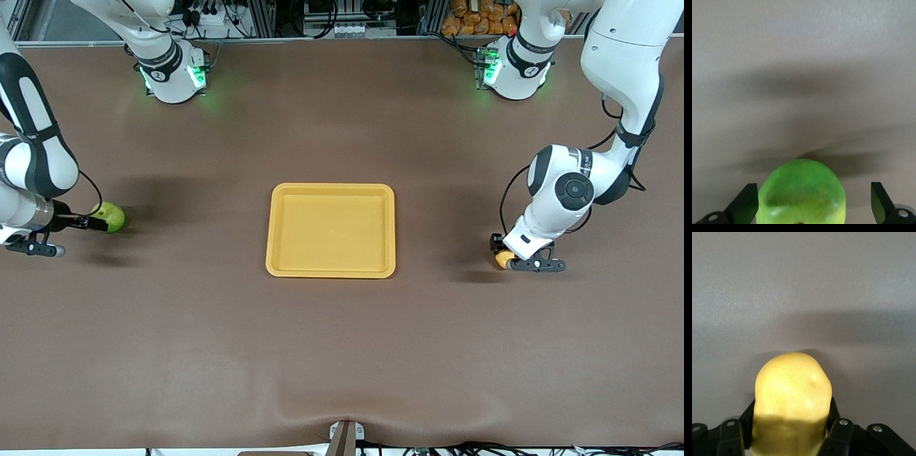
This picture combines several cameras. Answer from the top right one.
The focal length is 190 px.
**Quick one: in the hand's frame, is the apple @ 802,197 up or down from the tool line, and how far, in mm?**
6 mm down

**Compute the lateral displacement of the apple @ 802,197 from the center of the fingertips. In mm, please.**
10 mm left

